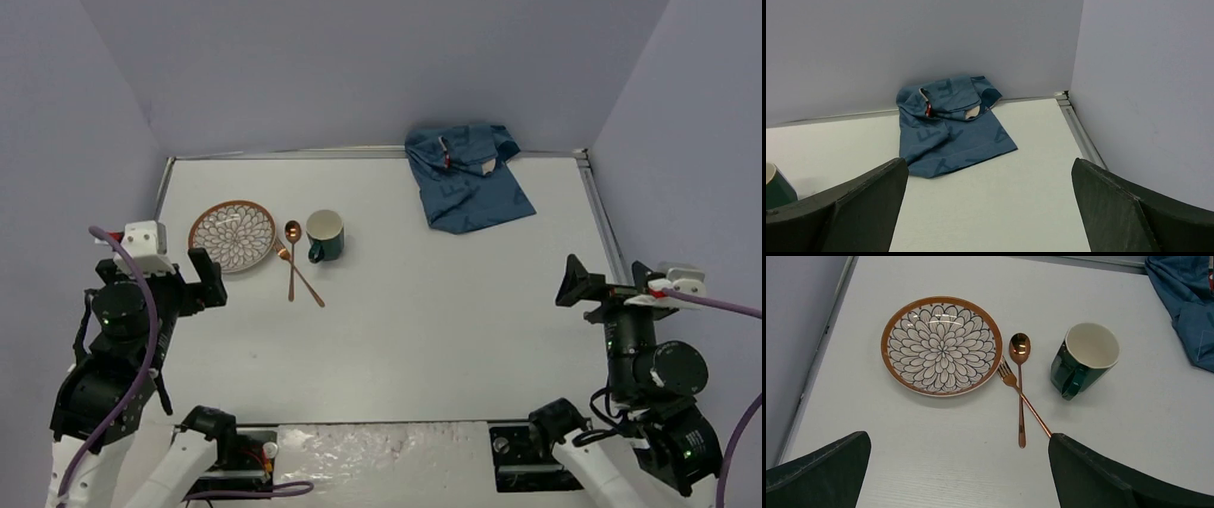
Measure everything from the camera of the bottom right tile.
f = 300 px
From the tips of the fingers, how far forward along the approach axis is the plate near x=942, y=345 in millimeters? The plate near x=942, y=345: 346 mm.
How far do the fingertips need to slide left or right to match up with the plate near x=942, y=345 in millimeters? Maybe 47 mm to the left.
